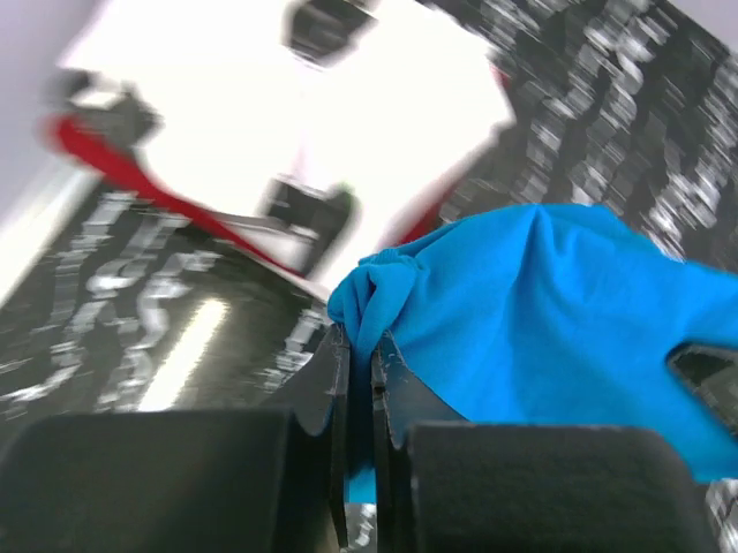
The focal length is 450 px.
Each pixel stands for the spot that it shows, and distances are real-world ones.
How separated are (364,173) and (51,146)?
0.30 m

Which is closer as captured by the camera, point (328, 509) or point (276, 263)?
point (328, 509)

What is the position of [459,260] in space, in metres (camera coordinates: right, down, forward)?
(0.030, -0.007, 0.155)

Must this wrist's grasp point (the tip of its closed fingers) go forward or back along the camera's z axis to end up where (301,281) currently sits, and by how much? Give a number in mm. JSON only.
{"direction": "forward", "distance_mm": 161}

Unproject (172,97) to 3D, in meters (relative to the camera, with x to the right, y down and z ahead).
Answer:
(-0.129, -0.120, 0.291)

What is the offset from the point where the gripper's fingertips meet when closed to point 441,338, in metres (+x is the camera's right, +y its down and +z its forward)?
(0.025, 0.000, 0.001)

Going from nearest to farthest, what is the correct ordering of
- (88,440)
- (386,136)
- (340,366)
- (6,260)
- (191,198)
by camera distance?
1. (88,440)
2. (340,366)
3. (191,198)
4. (386,136)
5. (6,260)

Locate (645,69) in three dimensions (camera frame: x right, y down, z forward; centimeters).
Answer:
(30.8, -23.7, 49.8)

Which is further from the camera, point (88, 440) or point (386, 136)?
point (386, 136)

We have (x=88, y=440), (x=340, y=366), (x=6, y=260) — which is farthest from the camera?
(x=6, y=260)

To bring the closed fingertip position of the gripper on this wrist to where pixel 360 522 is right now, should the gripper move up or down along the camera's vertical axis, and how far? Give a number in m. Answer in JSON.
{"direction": "down", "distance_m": 0.189}

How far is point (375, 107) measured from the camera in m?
0.30

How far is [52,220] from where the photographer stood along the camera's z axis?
1.195 feet

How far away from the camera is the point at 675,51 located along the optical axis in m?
0.51

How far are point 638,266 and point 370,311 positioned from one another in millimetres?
106

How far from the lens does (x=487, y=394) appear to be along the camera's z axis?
6.31 inches

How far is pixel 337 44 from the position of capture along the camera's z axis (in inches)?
12.08

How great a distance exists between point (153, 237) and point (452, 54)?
277 mm

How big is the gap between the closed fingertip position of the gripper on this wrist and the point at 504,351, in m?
0.05

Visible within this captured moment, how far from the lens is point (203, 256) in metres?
0.38

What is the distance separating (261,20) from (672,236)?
457 mm

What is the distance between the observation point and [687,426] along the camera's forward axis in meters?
0.17

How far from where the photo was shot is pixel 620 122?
48.3 centimetres

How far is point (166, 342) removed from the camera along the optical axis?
0.37 m

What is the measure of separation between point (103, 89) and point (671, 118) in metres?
0.56

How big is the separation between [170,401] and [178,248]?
0.13 meters
